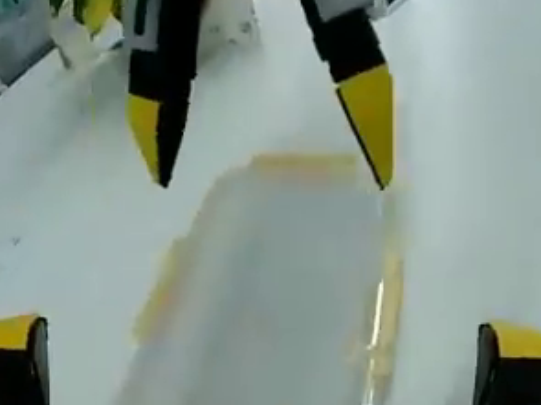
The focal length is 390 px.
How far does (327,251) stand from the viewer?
0.264 m

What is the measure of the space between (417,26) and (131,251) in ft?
1.409

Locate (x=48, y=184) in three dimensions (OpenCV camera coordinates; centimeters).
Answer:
(-27.4, -1.5, 42.5)

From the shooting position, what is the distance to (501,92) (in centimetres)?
31.6

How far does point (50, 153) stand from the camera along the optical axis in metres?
0.480

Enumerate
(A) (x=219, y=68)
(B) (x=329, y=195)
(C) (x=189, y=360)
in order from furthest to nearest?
1. (A) (x=219, y=68)
2. (B) (x=329, y=195)
3. (C) (x=189, y=360)

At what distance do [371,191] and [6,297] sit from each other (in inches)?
13.78

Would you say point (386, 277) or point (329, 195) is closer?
point (386, 277)

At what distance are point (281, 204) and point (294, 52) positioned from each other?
26.0 cm

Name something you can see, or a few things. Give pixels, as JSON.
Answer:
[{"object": "clear plastic food container", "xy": [270, 336]}]

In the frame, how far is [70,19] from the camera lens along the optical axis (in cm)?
64.0

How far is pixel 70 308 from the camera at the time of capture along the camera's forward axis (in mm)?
285

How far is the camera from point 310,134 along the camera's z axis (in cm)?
35.3

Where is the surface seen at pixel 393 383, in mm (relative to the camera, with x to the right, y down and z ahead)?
(67, 102, 191)

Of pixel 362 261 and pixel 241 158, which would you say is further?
pixel 241 158

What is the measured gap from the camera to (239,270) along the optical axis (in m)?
0.273

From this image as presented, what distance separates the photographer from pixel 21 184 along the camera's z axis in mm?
448

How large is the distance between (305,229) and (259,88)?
0.218 metres
